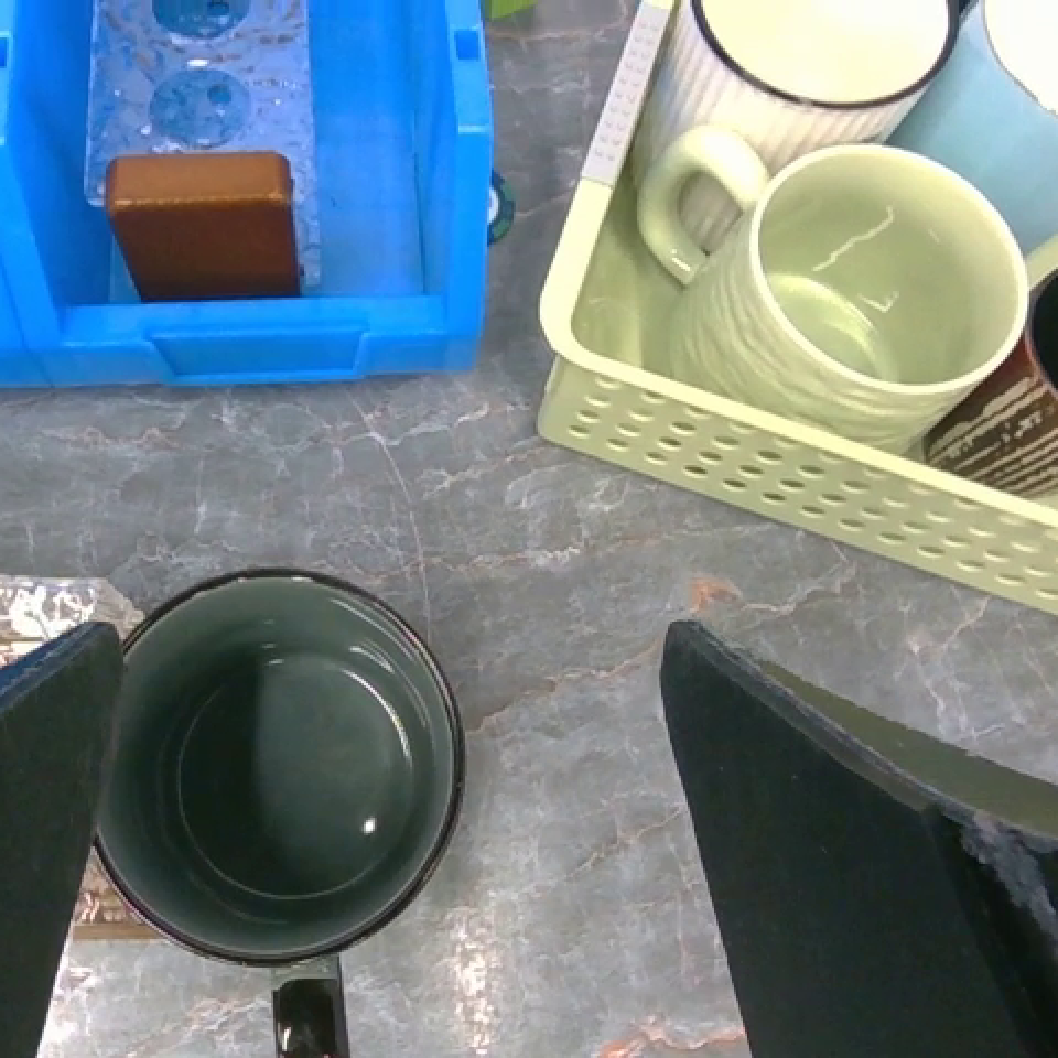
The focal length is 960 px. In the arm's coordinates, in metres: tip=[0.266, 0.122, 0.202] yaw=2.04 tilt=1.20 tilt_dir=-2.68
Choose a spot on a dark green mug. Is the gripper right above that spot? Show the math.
Dark green mug: pixel (276, 761)
Going straight down, the gripper lands at: (379, 739)
Error right in the picture ≈ -0.032 m
Error up in the picture ≈ -0.007 m
Picture right, in the arm's axes = (cos(yaw), sin(yaw)) = (cos(2.04), sin(2.04)) = (-0.452, 0.892)
Picture up, in the arm's axes = (-sin(yaw), cos(yaw)) = (-0.892, -0.452)
Move = error right × picture right + error up × picture up = -0.032 × (-0.452, 0.892) + (-0.007) × (-0.892, -0.452) = (0.021, -0.025) m
Target = tip + move = (0.266, 0.122) + (0.021, -0.025) = (0.287, 0.097) m
Length of the move = √(0.021² + (-0.025)²) = 0.033 m
Lined up (within 0.02 m)? 0.033 ≥ 0.02, so no
